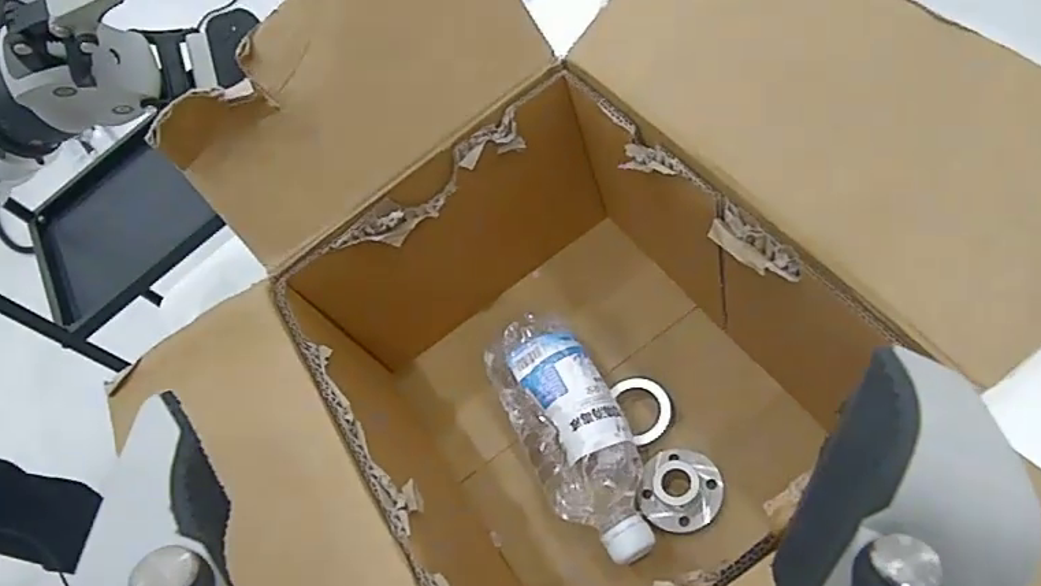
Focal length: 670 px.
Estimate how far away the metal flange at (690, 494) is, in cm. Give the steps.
Actual size ≈ 5.2 cm
Endpoints: (643, 484), (721, 502)
Size in pixels = √((721 - 643)² + (502 - 484)²) = 80 px
Depth = focal length · actual size / size in pixels = 670 · 5.2 / 80 = 43.5 cm
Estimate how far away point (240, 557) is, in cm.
31.9
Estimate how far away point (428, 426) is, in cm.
51.1
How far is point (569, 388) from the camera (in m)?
0.43
